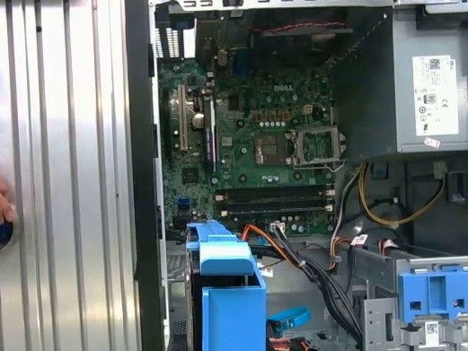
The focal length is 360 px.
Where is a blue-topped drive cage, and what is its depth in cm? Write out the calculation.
Location: (226, 289)
Edges: (189, 295), (265, 295)
Apparent size = 265 − 189 = 76 px
Real size ≈ 2.4 cm
Distance = focal length × real size / apparent size = 360 × 2.4 / 76 = 11.4 cm
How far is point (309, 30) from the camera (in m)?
0.345
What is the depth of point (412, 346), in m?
0.347
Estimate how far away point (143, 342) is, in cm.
33.0
